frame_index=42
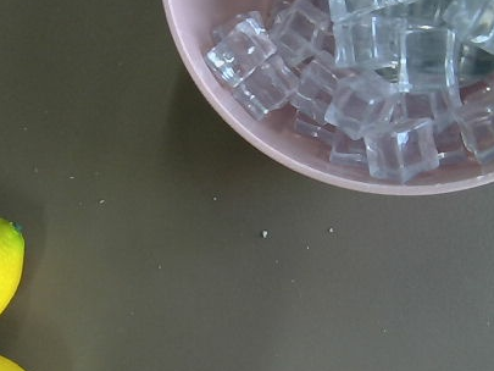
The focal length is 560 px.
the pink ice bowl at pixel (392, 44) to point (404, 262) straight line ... 129 mm
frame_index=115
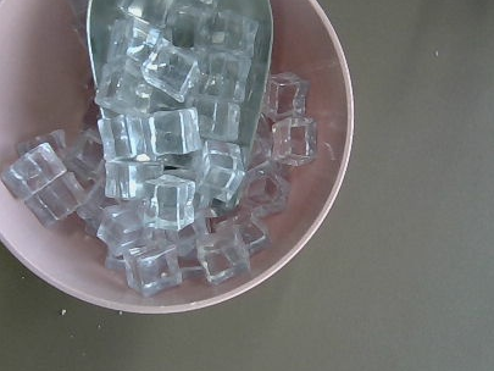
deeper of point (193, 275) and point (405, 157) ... point (405, 157)
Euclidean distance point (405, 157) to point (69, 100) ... 221 mm
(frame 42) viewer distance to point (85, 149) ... 337 mm
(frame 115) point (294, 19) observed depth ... 308 mm
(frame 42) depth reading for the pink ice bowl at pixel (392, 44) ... 236 mm
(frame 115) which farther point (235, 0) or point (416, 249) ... point (416, 249)
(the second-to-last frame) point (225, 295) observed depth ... 323 mm
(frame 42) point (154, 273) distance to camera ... 329 mm
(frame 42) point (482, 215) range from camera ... 310 mm
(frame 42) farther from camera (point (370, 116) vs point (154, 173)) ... point (154, 173)
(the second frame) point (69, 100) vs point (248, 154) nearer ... point (248, 154)
